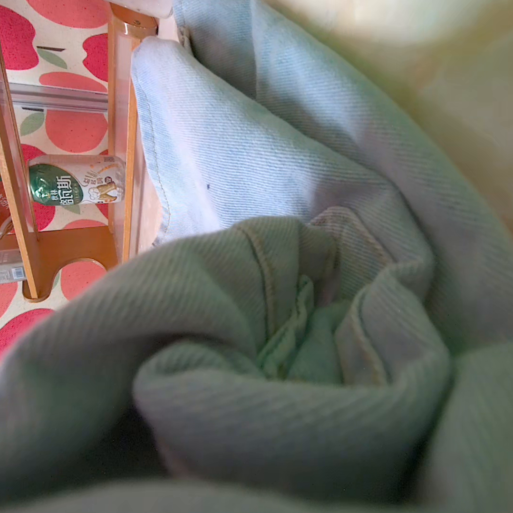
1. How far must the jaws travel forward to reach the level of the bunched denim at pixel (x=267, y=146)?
around 4.2 centimetres
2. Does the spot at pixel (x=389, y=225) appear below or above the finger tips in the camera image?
above
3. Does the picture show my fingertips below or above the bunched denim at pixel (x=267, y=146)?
below
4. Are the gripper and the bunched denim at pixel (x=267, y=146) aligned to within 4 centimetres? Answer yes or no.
no
